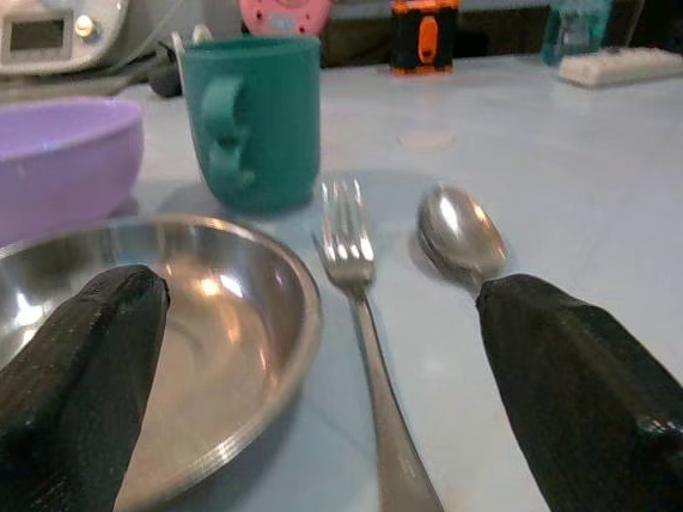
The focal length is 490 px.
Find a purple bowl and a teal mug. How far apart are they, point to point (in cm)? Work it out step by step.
Purple bowl: at (11, 174), depth ≈ 22.6 cm
Teal mug: at (250, 89), depth ≈ 24.2 cm
Difference across the image ≈ 11.9 cm
Depth difference = 24.2 − 22.6 = 1.6 cm
Distance = √(difference across the image² + depth difference²) = √(11.9² + 1.6²) = 12.0 cm
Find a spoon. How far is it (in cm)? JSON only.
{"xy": [458, 236], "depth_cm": 22.8}
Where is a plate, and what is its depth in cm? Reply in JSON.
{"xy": [241, 343], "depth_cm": 18.7}
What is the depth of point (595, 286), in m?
0.22
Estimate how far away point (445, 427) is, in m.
0.16
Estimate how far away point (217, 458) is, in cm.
12.0
